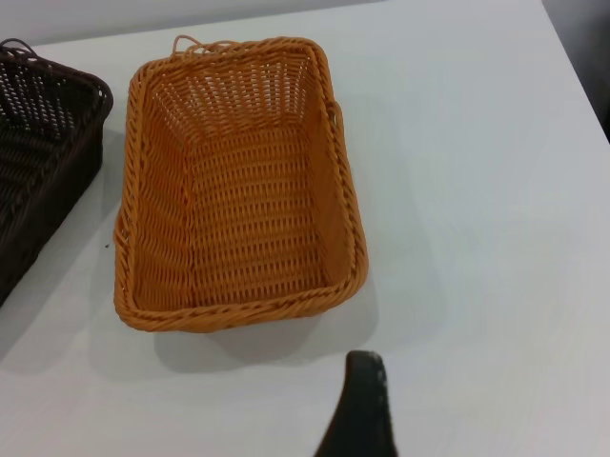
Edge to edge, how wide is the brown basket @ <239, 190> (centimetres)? Around 19.9 centimetres, I'd say.
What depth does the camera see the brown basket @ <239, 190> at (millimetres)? Depth: 592 millimetres.
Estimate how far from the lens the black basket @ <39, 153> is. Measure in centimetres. Depth: 64.6 centimetres.
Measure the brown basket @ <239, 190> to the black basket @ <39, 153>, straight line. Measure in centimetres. About 23.7 centimetres apart.
